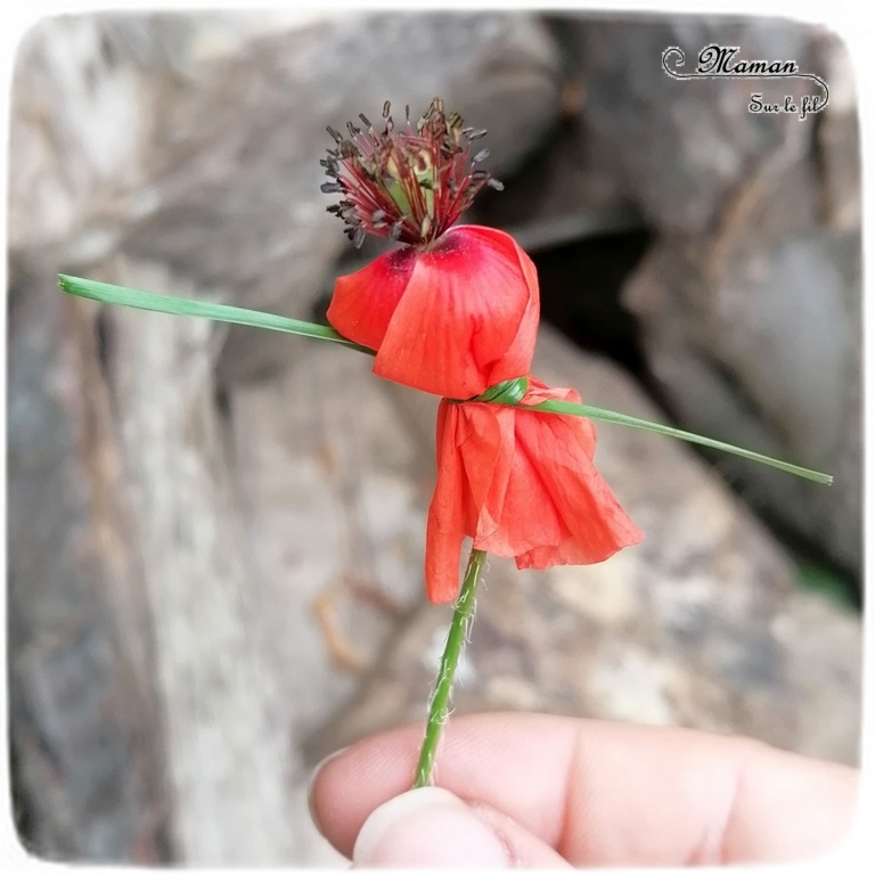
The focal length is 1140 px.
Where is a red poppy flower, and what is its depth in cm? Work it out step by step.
Location: (441, 264)
Opposite edges: (384, 107), (475, 394)
Size in the image = √((475 − 384)² + (394 − 107)²) = 301 px
Physical size ≈ 3.1 cm
Depth = focal length × physical size ÷ size in the image = 1140 × 3.1 ÷ 301 = 11.7 cm
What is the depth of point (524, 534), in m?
0.122
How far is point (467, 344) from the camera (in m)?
0.116
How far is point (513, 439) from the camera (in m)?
0.122
